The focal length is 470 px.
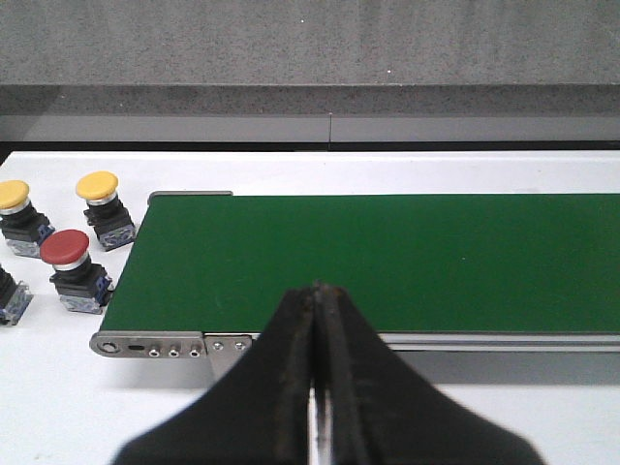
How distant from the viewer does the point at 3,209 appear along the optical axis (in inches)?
17.18

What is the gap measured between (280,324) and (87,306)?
38.6cm

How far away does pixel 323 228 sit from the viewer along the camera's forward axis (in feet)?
1.362

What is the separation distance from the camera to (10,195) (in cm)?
44.2

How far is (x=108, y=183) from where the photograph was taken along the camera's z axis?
1.488 feet

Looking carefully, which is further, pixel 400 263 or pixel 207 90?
pixel 207 90

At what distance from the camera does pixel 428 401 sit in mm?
69

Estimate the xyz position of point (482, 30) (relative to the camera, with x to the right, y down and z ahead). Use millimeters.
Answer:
(235, -247, 655)

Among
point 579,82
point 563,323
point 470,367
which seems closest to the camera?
point 563,323

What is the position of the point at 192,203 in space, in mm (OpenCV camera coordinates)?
(-110, -7, 440)

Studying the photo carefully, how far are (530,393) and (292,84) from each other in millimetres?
389

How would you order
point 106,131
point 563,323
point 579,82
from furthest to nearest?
1. point 106,131
2. point 579,82
3. point 563,323

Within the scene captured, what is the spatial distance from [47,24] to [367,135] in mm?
486

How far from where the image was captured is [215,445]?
0.193 ft

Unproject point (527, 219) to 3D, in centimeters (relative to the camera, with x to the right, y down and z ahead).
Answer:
(19.0, 0.7, 41.9)

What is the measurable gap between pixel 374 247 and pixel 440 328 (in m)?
0.088

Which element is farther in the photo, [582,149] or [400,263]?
[582,149]

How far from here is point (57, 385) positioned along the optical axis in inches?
15.06

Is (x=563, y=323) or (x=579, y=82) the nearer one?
(x=563, y=323)

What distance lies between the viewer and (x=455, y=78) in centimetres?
55.4

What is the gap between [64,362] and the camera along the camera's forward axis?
39.7cm

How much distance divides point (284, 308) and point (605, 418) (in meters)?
0.366

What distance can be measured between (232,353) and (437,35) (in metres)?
0.507
